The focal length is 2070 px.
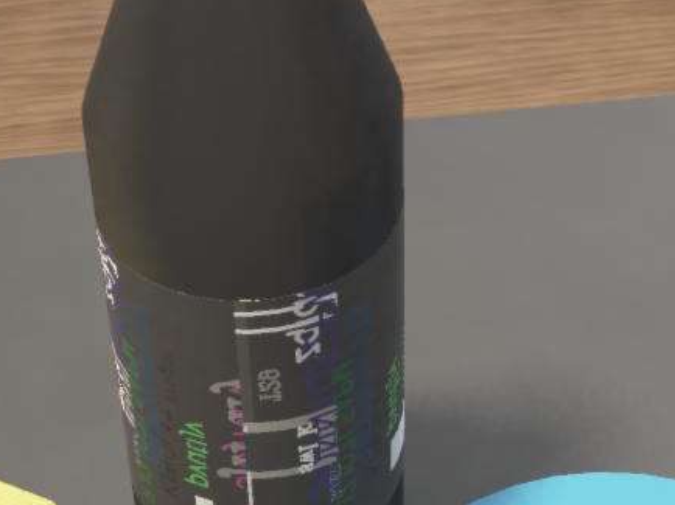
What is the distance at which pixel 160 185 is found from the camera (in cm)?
36.5

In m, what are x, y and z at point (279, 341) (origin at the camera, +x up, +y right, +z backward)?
(-0.017, -0.011, -0.386)

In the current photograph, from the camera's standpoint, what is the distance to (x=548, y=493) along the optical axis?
1.516ft

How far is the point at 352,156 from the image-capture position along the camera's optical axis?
36.8 cm

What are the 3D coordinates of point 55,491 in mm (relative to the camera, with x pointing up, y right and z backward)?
(-58, -68, -498)

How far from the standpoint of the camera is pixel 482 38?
2072mm

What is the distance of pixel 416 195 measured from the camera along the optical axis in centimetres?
57.6

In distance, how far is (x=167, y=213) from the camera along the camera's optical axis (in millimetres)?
368

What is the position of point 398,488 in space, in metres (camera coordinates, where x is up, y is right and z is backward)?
(-0.051, 0.013, -0.447)

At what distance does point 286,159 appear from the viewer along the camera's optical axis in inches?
14.23

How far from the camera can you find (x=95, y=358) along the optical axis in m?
0.531

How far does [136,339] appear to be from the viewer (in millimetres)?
399
